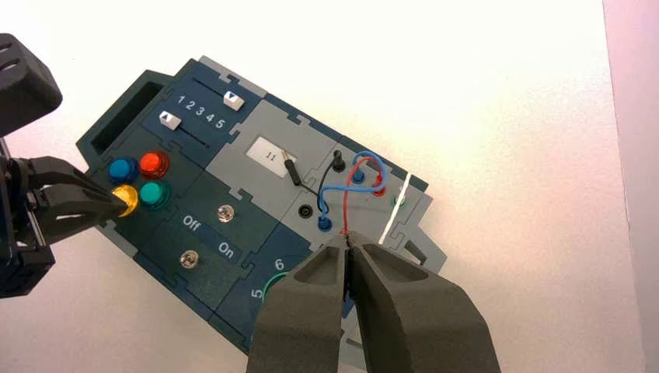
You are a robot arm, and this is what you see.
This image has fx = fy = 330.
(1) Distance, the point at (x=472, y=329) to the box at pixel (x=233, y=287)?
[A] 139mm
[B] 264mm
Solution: B
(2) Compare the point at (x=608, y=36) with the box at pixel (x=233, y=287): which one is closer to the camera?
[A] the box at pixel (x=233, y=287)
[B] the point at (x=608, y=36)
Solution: A
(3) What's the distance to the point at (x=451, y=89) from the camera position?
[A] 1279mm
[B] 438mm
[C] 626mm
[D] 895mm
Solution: B
